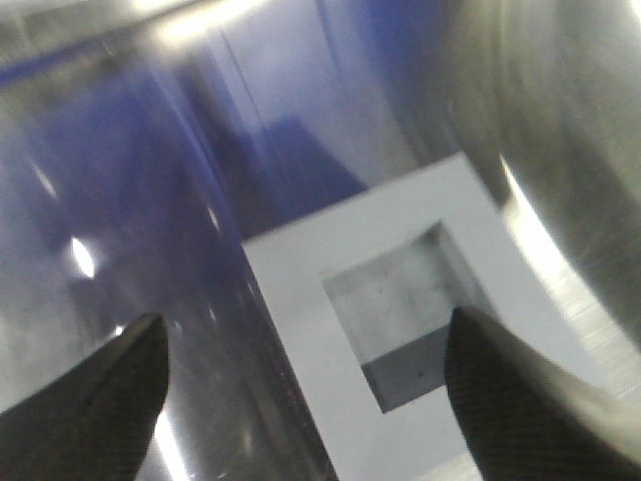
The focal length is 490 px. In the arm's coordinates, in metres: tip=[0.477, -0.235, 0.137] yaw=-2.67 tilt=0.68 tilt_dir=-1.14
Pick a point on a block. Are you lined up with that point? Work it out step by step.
Block: pixel (299, 302)
Spot straight below the gripper: (303, 353)
Gap right in the picture ≈ -0.001 m
Gap up in the picture ≈ 0.017 m
Picture right, in the arm's axes = (cos(yaw), sin(yaw)) = (cos(-2.67), sin(-2.67)) = (-0.891, -0.454)
Picture up, in the arm's axes = (-sin(yaw), cos(yaw)) = (0.454, -0.891)
Move = gap right × picture right + gap up × picture up = -0.001 × (-0.891, -0.454) + 0.017 × (0.454, -0.891) = (0.009, -0.015) m
Goal = tip + move = (0.477, -0.235) + (0.009, -0.015) = (0.486, -0.250) m
Distance to move = √(0.009² + (-0.015)²) = 0.017 m
Lined up (within 0.02 m)? 0.017 < 0.02, so yes
